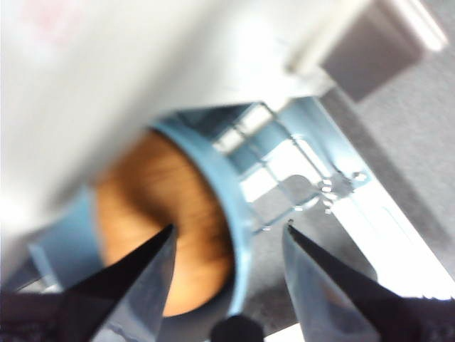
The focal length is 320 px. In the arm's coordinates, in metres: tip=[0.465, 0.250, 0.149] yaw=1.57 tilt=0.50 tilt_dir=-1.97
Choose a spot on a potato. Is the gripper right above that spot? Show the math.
Potato: pixel (167, 216)
Spot straight below the gripper: (234, 230)
Error right in the image ≈ -0.030 m
Error up in the image ≈ 0.003 m
Image right, in the arm's axes = (cos(yaw), sin(yaw)) = (cos(1.57), sin(1.57)) = (0.001, 1.000)
Image up, in the arm's axes = (-sin(yaw), cos(yaw)) = (-1.000, 0.001)
Move = error right × image right + error up × image up = -0.030 × (0.001, 1.000) + 0.003 × (-1.000, 0.001) = (-0.003, -0.030) m
Target = tip + move = (0.465, 0.250) + (-0.003, -0.030) = (0.462, 0.220) m
Length of the move = √((-0.003)² + (-0.030)²) = 0.030 m
Lined up (within 0.02 m)? 0.030 ≥ 0.02, so no
